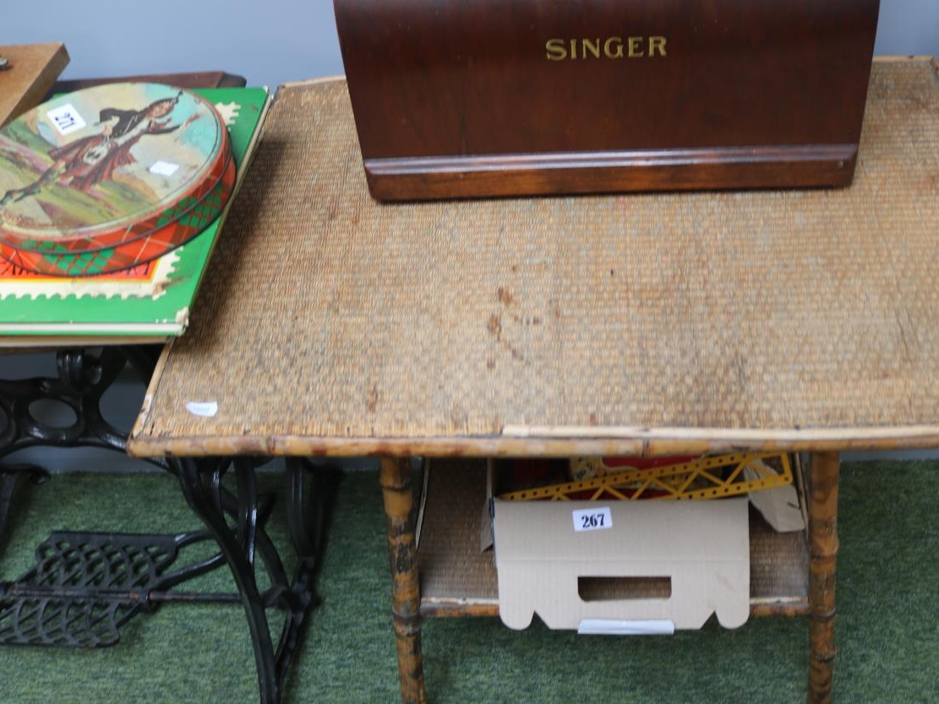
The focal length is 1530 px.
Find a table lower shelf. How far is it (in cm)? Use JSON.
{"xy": [480, 581], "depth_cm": 153.5}
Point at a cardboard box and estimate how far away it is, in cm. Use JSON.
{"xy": [622, 563], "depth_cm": 148.4}
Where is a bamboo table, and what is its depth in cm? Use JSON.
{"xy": [615, 340], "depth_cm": 124.6}
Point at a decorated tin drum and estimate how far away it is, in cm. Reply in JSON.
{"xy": [98, 167], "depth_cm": 129.0}
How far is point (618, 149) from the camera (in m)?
1.336
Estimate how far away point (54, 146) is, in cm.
131.2
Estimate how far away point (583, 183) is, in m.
1.352
